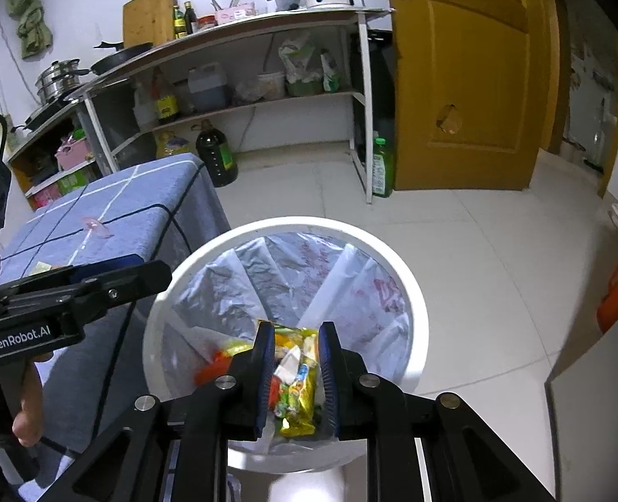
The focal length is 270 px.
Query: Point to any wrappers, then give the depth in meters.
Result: (296, 390), 0.245 m
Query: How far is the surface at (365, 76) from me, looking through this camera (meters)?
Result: 0.680 m
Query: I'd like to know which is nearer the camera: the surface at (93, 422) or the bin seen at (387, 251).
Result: the surface at (93, 422)
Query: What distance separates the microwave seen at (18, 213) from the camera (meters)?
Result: microwave not visible
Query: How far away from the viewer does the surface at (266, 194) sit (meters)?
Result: 1.130 m
